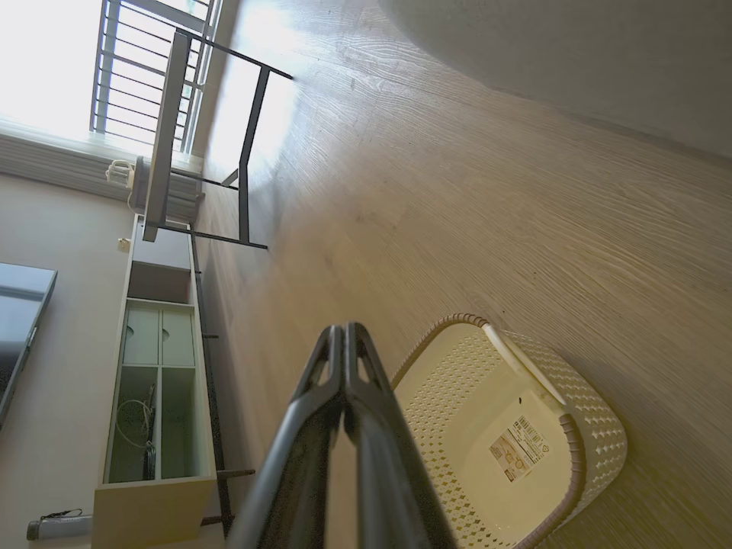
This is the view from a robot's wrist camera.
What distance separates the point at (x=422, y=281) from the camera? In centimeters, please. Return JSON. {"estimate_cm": 72.0}
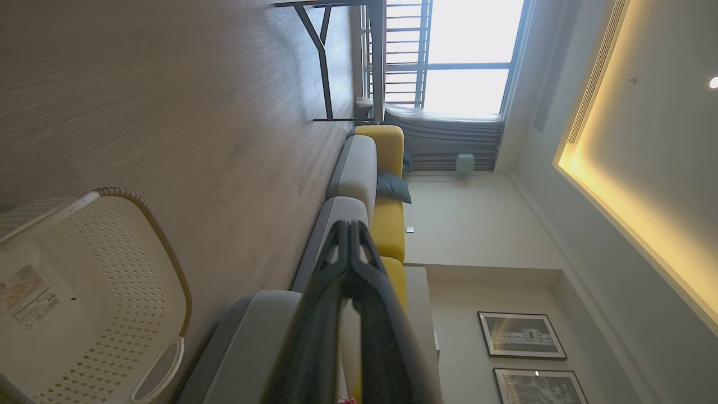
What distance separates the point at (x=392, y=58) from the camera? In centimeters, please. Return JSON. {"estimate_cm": 339.9}
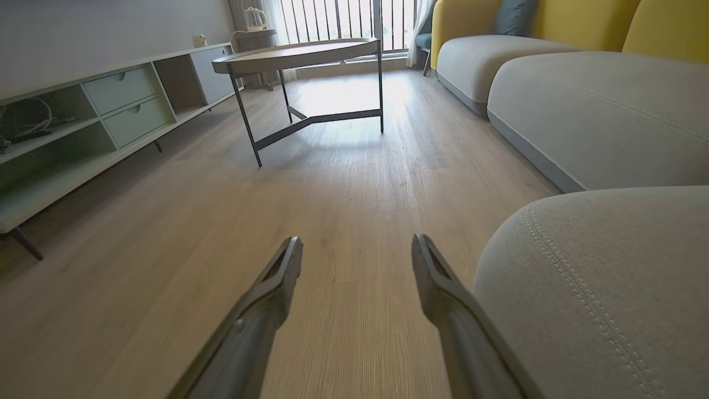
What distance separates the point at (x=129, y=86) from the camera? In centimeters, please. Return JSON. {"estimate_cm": 128.2}
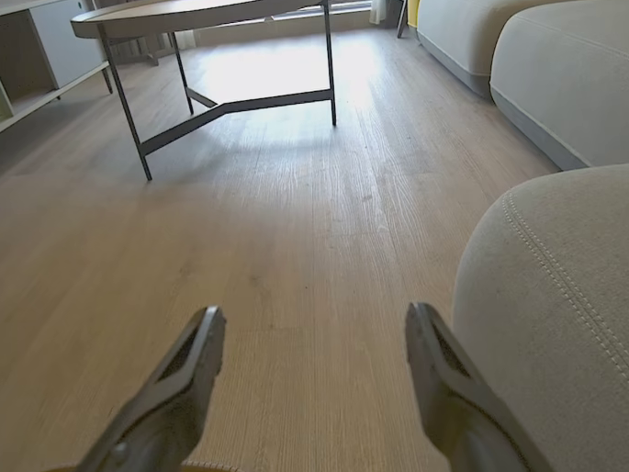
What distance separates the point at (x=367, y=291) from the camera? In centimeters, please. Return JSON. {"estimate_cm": 87.4}
